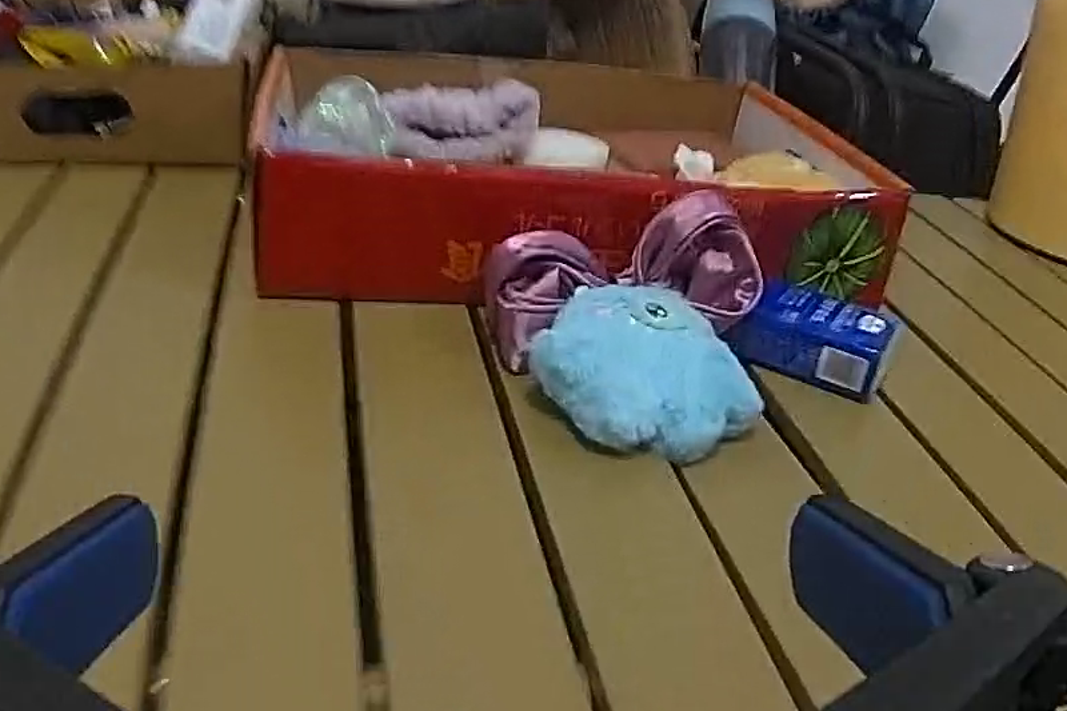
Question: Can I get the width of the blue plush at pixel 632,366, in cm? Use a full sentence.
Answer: The width of the blue plush at pixel 632,366 is 8 centimeters.

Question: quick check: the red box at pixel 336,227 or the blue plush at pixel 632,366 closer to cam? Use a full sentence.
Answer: Of the red box at pixel 336,227 and the blue plush at pixel 632,366, the camera is closer to the blue plush.

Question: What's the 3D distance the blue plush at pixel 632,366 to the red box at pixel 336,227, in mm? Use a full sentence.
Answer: The distance of the blue plush at pixel 632,366 from the red box at pixel 336,227 is about 151 millimeters.

